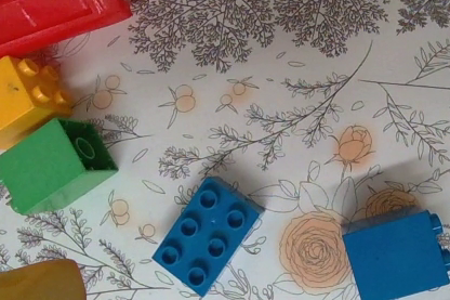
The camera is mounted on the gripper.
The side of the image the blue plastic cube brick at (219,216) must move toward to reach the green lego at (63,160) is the left.
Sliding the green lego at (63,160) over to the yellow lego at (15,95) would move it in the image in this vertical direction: up.
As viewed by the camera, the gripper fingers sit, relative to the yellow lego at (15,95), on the right.
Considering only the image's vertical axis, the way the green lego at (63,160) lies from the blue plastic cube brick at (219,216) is up.
